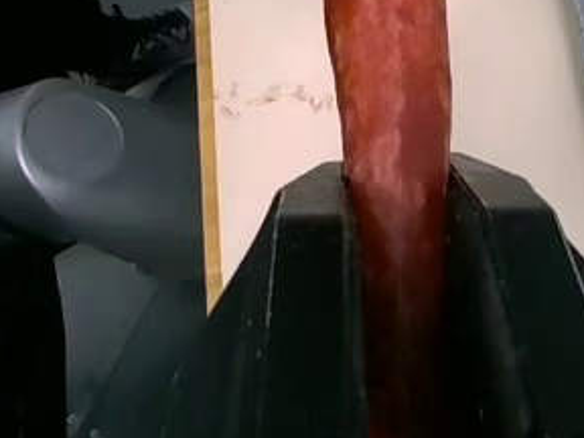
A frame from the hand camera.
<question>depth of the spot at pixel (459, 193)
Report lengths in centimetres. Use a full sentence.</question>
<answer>From the lens, the spot at pixel (459, 193) is about 8.2 centimeters away.</answer>
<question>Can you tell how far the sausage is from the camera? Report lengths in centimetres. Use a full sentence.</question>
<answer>From the lens, the sausage is about 8.5 centimeters away.</answer>
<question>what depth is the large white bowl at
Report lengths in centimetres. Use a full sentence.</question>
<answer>I can't tell, because I don't see any large white bowl.</answer>
